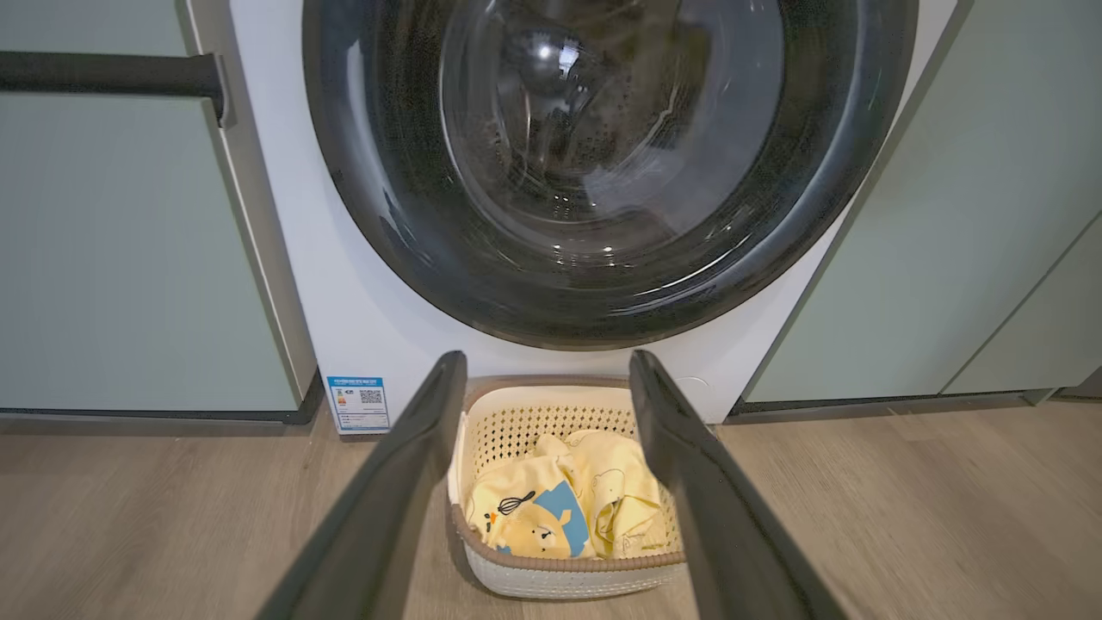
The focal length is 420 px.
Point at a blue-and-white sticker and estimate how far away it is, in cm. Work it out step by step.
Position in the image: (357, 394)
Edges: (332, 403), (386, 403)
Size in pixels = 386 - 332 = 54 px
Real size ≈ 7.1 cm
Distance = focal length · real size / size in pixels = 420 · 7.1 / 54 = 55.2 cm
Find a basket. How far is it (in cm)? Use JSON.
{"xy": [526, 407], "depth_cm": 57.5}
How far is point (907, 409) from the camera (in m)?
0.821
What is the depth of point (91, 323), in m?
0.437
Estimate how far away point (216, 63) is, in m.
0.321
